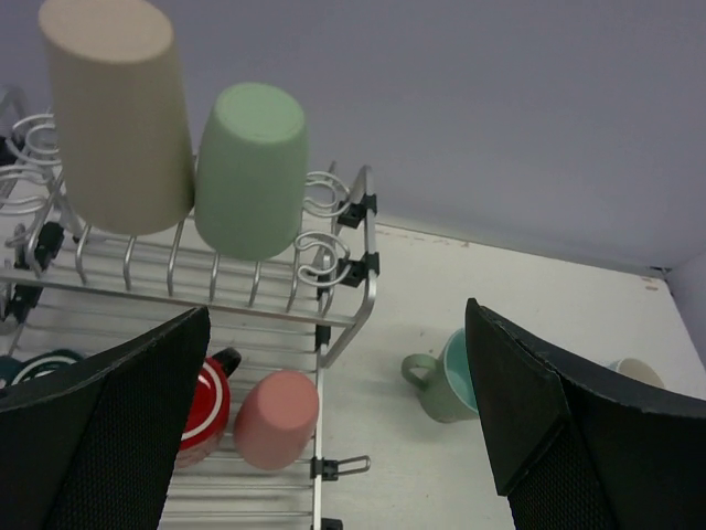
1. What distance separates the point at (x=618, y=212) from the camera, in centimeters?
~73.0 centimeters.
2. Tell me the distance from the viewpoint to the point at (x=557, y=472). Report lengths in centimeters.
~6.5 centimeters.
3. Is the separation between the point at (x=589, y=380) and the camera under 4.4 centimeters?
No.
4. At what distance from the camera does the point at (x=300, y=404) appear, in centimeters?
~36.0 centimeters.
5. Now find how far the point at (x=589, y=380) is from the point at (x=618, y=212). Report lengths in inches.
~30.4 inches.
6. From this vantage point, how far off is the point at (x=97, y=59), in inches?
~8.0 inches.
